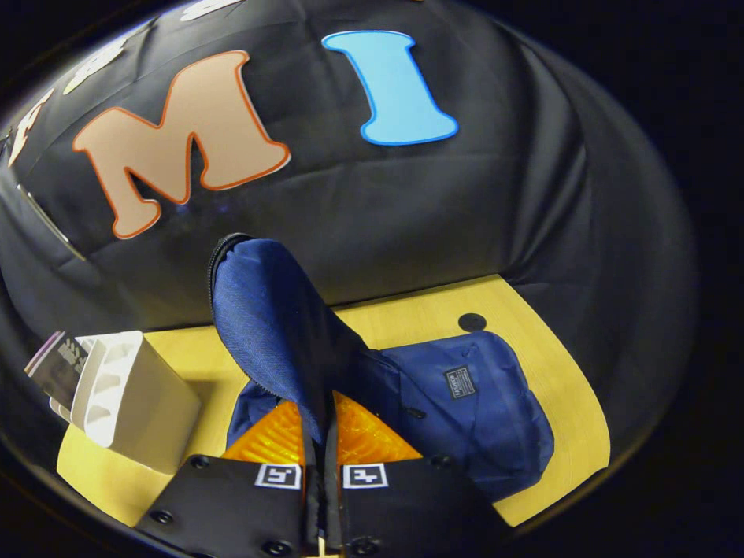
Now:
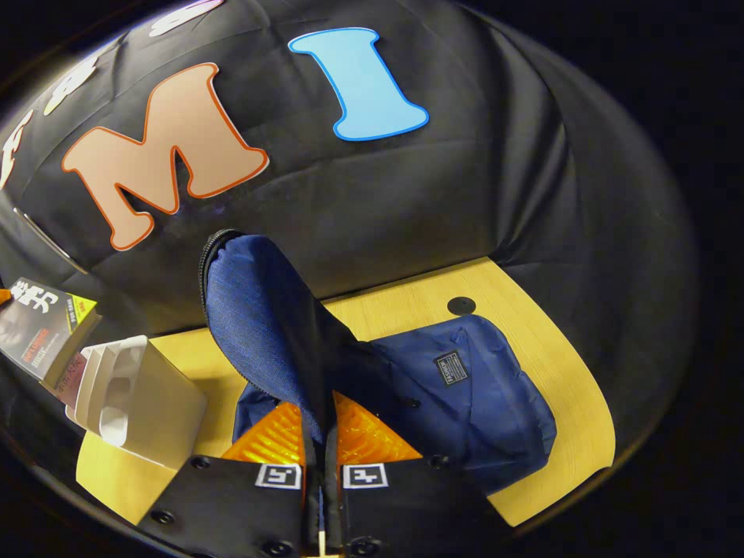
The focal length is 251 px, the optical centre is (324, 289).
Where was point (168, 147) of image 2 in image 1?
[186, 134]
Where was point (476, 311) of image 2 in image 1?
[487, 328]
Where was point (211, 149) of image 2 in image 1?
[231, 139]
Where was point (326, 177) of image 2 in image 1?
[348, 180]
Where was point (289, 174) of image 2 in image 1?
[309, 173]
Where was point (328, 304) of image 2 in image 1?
[338, 311]
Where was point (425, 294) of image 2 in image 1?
[435, 308]
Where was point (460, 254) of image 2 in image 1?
[473, 270]
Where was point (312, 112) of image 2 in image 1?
[340, 111]
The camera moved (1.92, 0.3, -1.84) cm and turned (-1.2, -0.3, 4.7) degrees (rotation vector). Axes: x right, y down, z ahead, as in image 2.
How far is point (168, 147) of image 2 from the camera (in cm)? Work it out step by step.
Same point in image 1: (186, 134)
Lens distortion: too large to triangulate
Estimated depth ~ 29.1 cm
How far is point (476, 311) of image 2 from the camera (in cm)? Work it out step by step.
Same point in image 1: (487, 328)
Lens distortion: too large to triangulate
Estimated depth ~ 39.1 cm
